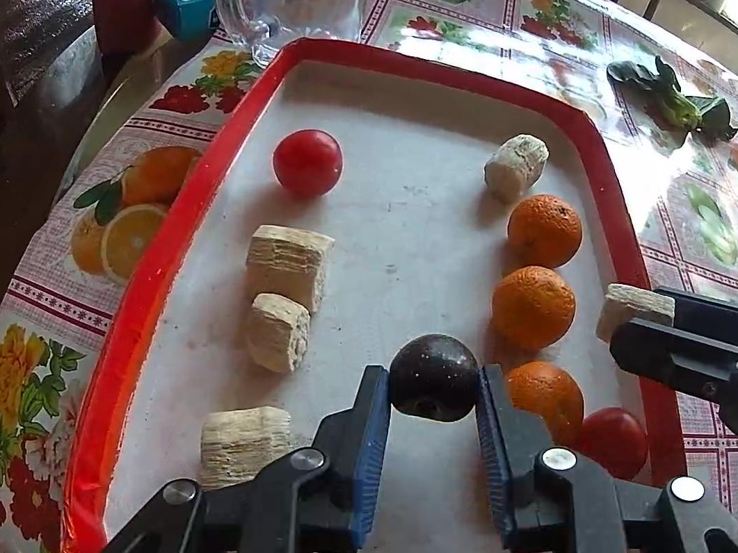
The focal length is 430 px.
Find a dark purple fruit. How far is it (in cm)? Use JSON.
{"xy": [432, 377], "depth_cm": 11.5}
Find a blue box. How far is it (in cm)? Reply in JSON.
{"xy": [188, 1], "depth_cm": 24.5}
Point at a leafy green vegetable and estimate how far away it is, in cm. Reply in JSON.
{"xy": [675, 98], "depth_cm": 36.5}
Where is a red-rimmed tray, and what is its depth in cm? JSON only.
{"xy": [174, 243], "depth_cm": 14.3}
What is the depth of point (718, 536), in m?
0.051
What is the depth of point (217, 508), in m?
0.066
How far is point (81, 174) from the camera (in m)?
0.174
